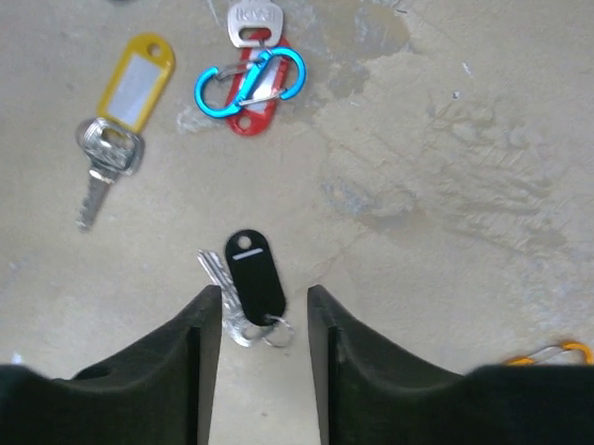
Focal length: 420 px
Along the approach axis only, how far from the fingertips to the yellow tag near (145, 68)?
10.2 centimetres
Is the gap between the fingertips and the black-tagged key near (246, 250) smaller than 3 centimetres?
no
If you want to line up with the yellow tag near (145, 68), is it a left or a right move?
left
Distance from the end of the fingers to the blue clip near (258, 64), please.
10.6 centimetres
